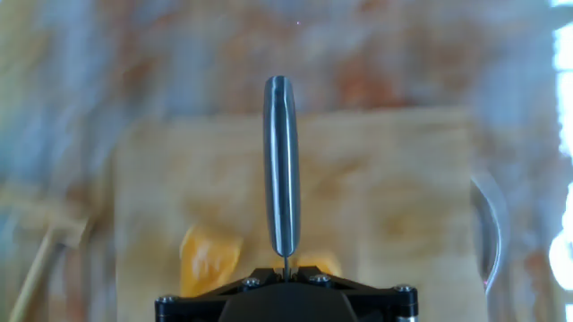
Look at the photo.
pixel (53, 224) distance to camera = 37.8cm
viewer distance to pixel (528, 283) = 39.1cm
distance from camera to pixel (547, 27) = 41.4cm
pixel (528, 283) → pixel (435, 220) length = 11.4cm
depth to pixel (291, 184) = 15.9cm
pixel (435, 220) camera distance = 37.9cm
pixel (98, 61) / pixel (291, 184) distance = 33.2cm
pixel (98, 61) observed depth = 40.6cm
